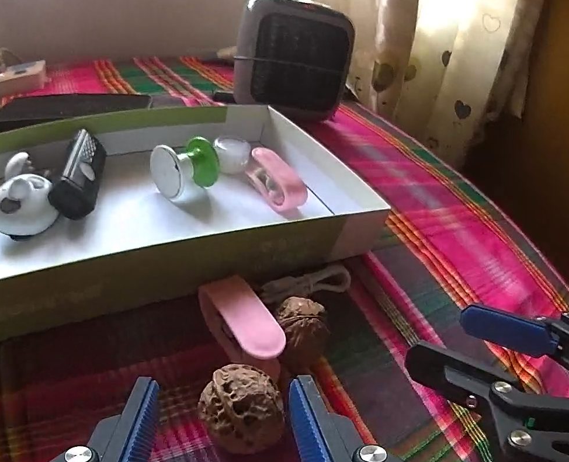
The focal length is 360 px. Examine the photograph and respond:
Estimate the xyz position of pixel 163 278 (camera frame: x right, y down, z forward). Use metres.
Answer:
(-0.050, 0.019, 0.141)

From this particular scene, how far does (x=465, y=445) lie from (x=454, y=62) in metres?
0.90

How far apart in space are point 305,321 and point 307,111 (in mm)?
287

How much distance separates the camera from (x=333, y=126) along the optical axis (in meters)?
0.41

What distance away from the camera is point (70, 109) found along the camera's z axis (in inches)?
10.94

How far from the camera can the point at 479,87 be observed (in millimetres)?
792

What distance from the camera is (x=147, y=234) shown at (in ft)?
0.61

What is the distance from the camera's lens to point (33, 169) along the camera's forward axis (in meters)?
0.19

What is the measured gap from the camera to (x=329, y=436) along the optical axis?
0.08m

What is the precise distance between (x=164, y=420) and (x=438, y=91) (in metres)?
0.96

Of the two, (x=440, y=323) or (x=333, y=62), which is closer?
(x=440, y=323)

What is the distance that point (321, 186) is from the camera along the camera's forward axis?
25.2 cm

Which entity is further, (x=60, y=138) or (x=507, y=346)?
(x=60, y=138)

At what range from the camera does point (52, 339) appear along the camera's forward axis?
12.3cm

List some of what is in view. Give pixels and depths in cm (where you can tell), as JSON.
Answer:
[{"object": "wrinkled brown walnut", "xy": [241, 414], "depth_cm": 10.2}, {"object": "green-and-white box", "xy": [130, 282], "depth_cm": 13.3}, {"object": "green spool", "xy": [186, 172], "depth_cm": 20.1}, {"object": "pink clip", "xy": [241, 323], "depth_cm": 13.1}, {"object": "white cable", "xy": [311, 282]}]

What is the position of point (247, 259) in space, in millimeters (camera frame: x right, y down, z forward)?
(-17, 13, 163)

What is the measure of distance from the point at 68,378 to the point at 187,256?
0.229 feet

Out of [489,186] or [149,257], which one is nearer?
[149,257]
